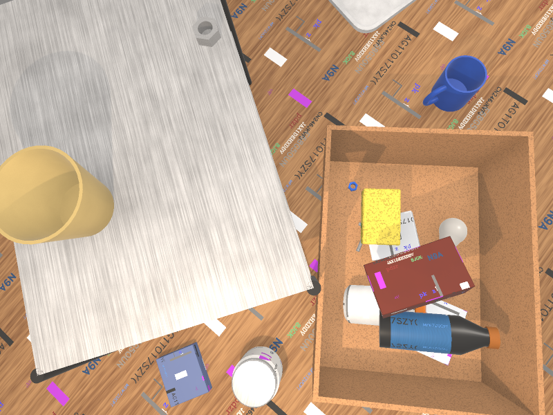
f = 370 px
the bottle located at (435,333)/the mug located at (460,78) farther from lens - the mug
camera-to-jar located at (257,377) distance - 59 cm
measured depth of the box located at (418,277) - 49 cm
